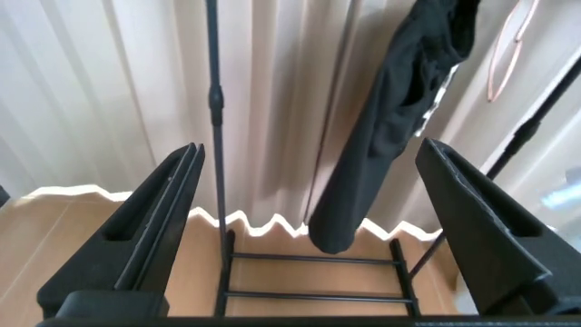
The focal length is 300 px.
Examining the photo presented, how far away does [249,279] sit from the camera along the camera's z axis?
1180 millimetres

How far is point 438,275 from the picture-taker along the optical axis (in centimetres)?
132.2

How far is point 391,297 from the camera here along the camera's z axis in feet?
3.961

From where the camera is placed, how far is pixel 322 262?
1.280m

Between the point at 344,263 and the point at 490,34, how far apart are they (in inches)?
38.49

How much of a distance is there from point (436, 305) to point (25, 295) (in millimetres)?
1521

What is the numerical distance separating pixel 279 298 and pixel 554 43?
1171mm

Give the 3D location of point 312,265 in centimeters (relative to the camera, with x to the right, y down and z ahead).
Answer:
(10.7, 43.5, 126.2)

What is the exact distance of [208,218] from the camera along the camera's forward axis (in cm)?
139.8

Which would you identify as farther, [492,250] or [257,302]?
[257,302]

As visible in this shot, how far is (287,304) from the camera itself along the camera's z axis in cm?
113.7

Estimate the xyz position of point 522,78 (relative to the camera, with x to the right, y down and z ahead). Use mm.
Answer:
(660, -239, 823)

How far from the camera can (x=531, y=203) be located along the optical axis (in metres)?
1.139

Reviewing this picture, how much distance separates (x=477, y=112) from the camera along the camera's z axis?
0.915 meters

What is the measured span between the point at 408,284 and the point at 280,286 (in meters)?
0.543

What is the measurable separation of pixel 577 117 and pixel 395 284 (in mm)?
860

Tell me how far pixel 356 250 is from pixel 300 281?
0.319m

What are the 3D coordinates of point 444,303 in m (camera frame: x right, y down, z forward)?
(0.651, 0.583, 1.217)

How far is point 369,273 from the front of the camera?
1.270m
